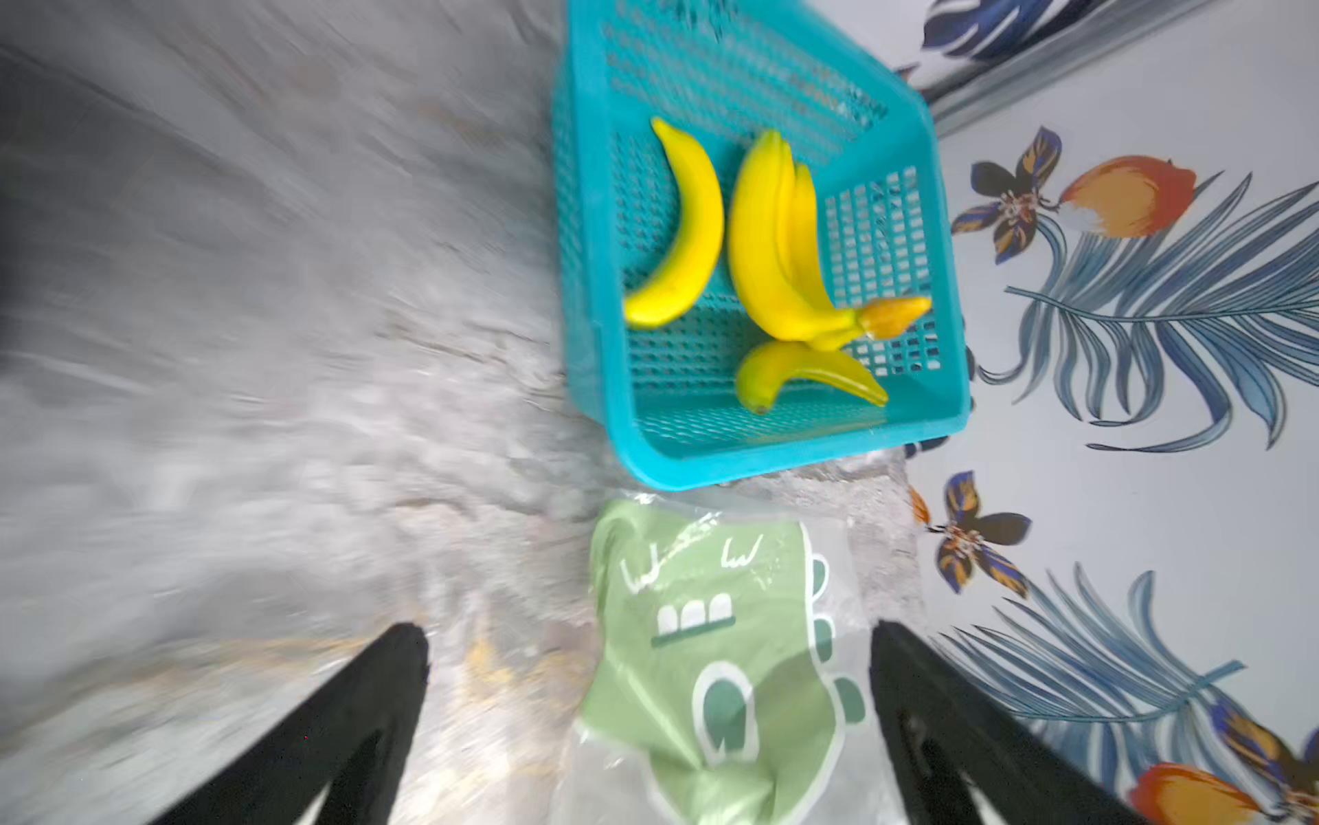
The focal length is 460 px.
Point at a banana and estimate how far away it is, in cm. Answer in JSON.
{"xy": [670, 290], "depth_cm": 29.6}
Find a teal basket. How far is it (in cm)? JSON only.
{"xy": [735, 70], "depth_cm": 30.8}
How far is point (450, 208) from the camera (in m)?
0.245
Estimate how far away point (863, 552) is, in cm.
45.4
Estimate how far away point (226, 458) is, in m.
0.184
